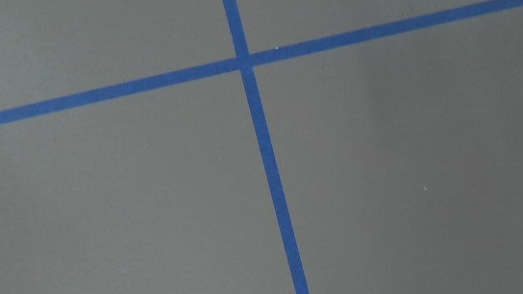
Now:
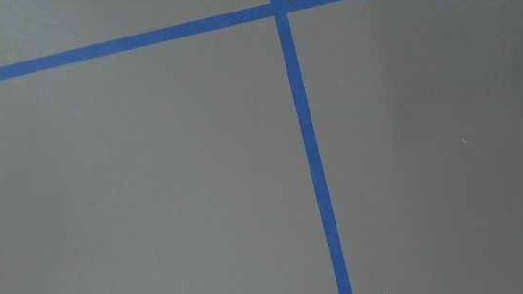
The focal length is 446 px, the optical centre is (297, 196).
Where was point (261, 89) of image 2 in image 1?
[228, 141]
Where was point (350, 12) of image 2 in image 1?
[314, 65]
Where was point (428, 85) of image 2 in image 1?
[390, 136]
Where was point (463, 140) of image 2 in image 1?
[426, 188]
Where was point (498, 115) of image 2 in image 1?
[458, 164]
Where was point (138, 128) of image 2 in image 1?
[104, 180]
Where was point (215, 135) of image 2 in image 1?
[182, 187]
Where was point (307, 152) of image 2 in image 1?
[274, 202]
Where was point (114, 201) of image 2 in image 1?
[79, 254]
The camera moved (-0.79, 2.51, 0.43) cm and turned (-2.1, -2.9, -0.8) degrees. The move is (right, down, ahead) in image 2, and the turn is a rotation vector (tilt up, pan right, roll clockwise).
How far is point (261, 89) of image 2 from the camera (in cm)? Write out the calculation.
Same point in image 1: (228, 141)
Lens distortion: small
Without the rotation = (228, 141) rotated by (2.1, 2.9, 0.8) degrees = (252, 124)
Shift in y = 124 − 89 = 35 px
Pixels from centre = 124 − 196 = -72 px
Depth = (focal length × move down − pixels from centre × move ahead) ÷ shift = (446 × 2.51 − (-72) × 0.43) ÷ 35 = (1119.46 − (-30.96)) ÷ 35 = 1150.42 ÷ 35 = 32.9 cm
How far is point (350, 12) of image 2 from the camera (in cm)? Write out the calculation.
Same point in image 1: (314, 65)
Lens distortion: small
Without the rotation = (314, 65) rotated by (2.1, 2.9, 0.8) degrees = (339, 47)
Shift in y = 47 − 12 = 35 px
Pixels from centre = 47 − 196 = -149 px
Depth = (focal length × move down − pixels from centre × move ahead) ÷ shift = (446 × 2.51 − (-149) × 0.43) ÷ 35 = (1119.46 − (-64.07)) ÷ 35 = 1183.53 ÷ 35 = 33.8 cm
